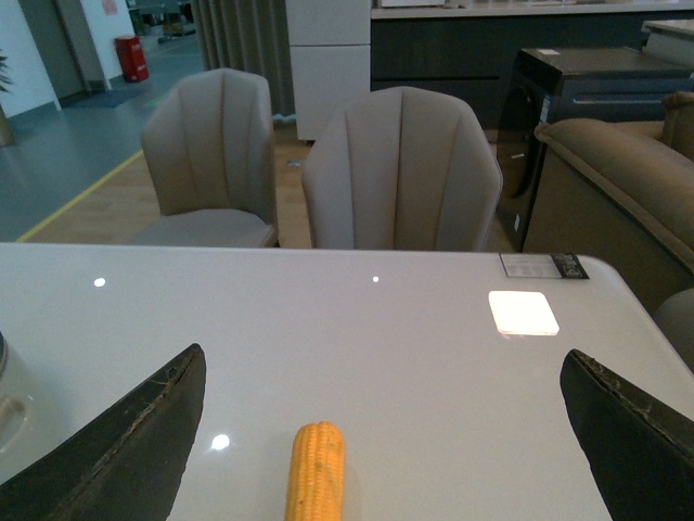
How far must you still advance to be level with the corn at column 316, row 470? I need it in cm. Write numbers in words.
Sixteen centimetres.
How far to the side of the end effector does the corn at column 316, row 470 lie? I need it in cm. Write numbers in words.
Four centimetres to the left.
From the gripper's perspective, how far above or below its aim is the corn at column 316, row 470? I need it in cm. Write numbers in words.
Twenty-seven centimetres down.
